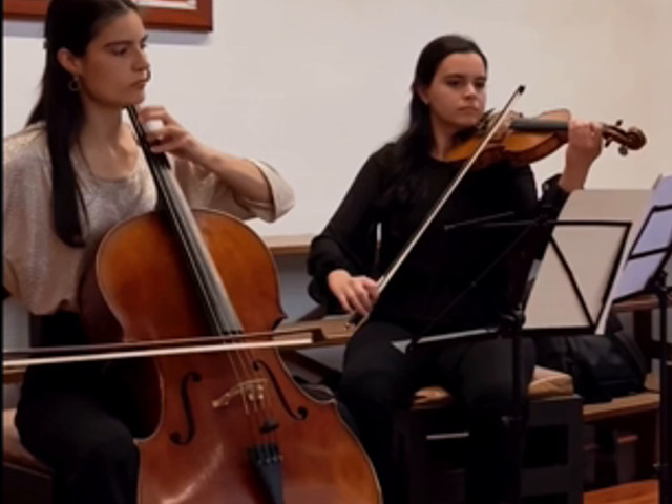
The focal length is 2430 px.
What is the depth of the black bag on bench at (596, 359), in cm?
632.8
